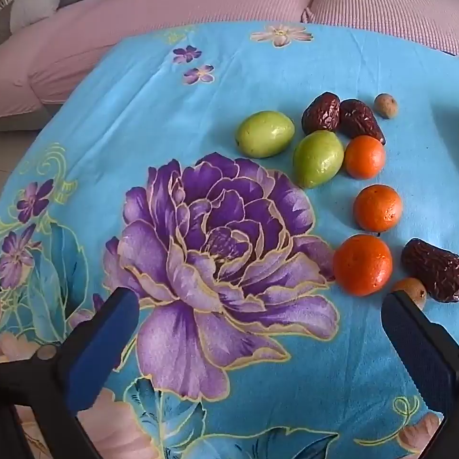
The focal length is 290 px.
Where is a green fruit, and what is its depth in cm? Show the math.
Pixel: (264, 134)
Edge pixels: (236, 143), (293, 124)
Size in pixels = sqrt((293 - 236)**2 + (143 - 124)**2) = 60 px
Physical size ~ 5.0 cm
Distance = focal length * physical size / size in pixels = 290 * 5.0 / 60 = 24.2 cm
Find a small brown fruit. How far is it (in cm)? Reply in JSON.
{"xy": [385, 104], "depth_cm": 25.3}
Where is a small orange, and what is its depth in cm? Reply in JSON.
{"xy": [365, 151], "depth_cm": 21.1}
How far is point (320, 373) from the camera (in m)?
0.152
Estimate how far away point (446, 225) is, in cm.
19.4
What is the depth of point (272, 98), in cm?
28.7
